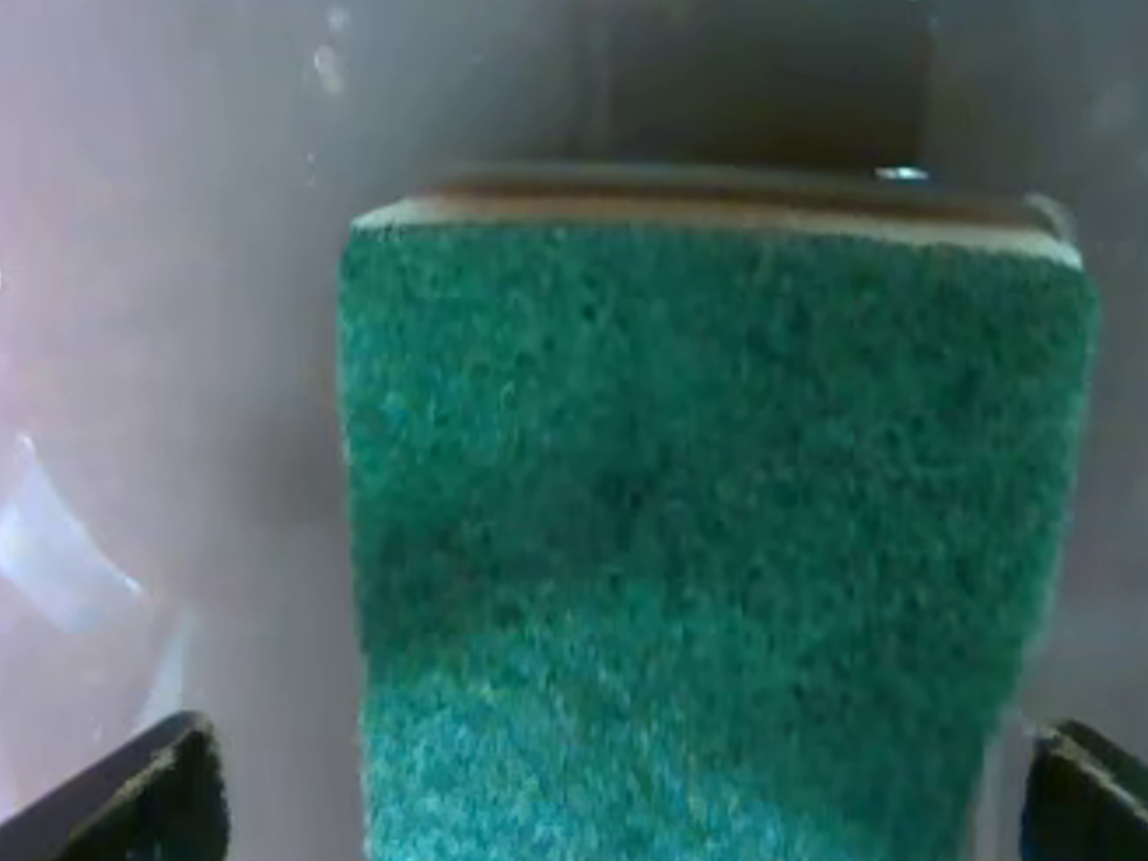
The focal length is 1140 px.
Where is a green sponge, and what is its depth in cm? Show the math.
Pixel: (712, 432)
Endpoints: (362, 605), (1044, 605)
Size in pixels = 1044 − 362 = 682 px
True size ≈ 5.4 cm
Depth = focal length × true size / size in pixels = 1140 × 5.4 / 682 = 9.0 cm
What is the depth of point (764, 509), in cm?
8.6
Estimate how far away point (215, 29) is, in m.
0.11
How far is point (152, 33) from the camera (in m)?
0.11
